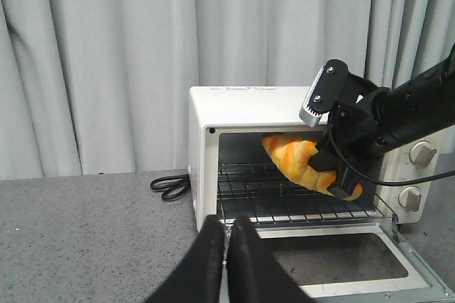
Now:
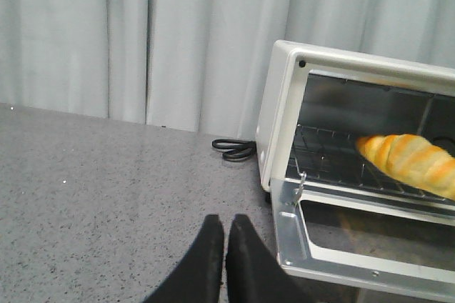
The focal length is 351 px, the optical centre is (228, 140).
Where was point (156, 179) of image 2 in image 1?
[104, 243]
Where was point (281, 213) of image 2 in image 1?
hidden
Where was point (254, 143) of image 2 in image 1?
[189, 179]
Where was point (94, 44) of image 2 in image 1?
[13, 113]
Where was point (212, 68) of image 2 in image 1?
[137, 113]
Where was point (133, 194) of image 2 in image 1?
[85, 267]
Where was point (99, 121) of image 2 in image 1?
[36, 183]
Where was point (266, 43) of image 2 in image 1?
[182, 83]
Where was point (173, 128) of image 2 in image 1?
[110, 173]
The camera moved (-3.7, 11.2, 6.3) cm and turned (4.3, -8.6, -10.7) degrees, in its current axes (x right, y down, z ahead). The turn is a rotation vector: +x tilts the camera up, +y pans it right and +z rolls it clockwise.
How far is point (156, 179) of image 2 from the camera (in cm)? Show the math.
Same point in image 1: (104, 243)
Lens distortion: small
Without the rotation = (104, 243) rotated by (-4.3, 8.6, 10.7) degrees = (140, 247)
Disparity in y = 247 - 179 = 68 px
Pixels from centre = 247 - 140 = 107 px
Depth = (focal length * move down - pixels from centre * move ahead) / disparity = (351 * 11.2 - 107 * 6.3) / 68 = (3931.2 - 674.1) / 68 = 3257.1 / 68 = 47.9 cm
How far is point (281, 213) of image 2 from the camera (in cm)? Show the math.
Same point in image 1: hidden, so can't triangulate
Depth ~ 37.2 cm
